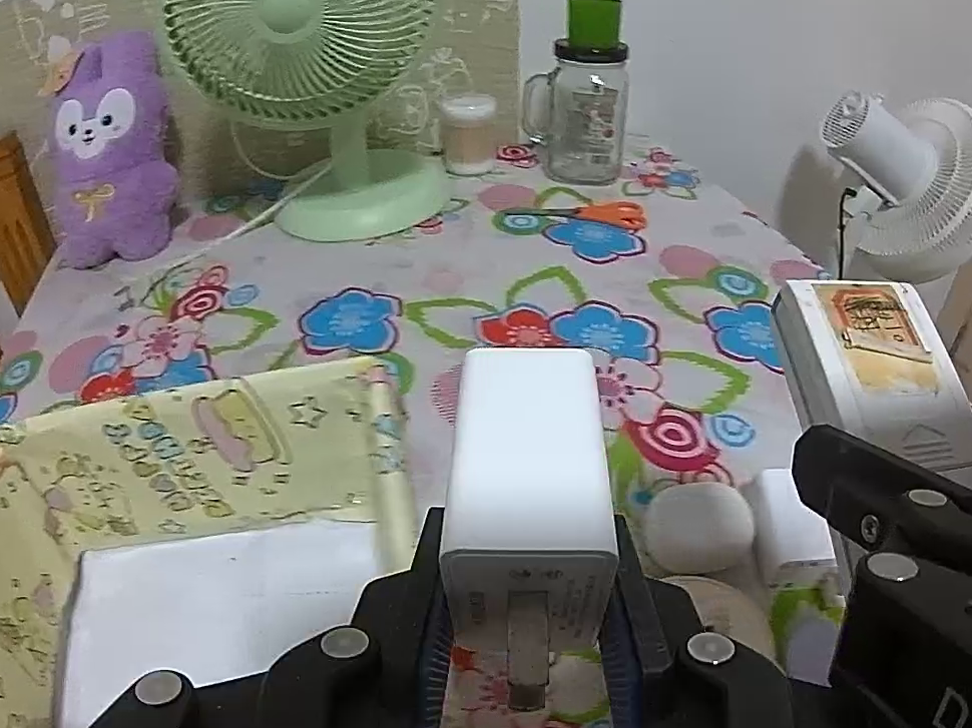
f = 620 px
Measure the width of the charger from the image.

25 mm

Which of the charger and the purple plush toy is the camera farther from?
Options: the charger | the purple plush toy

the purple plush toy

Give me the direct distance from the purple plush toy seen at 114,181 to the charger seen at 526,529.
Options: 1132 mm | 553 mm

553 mm

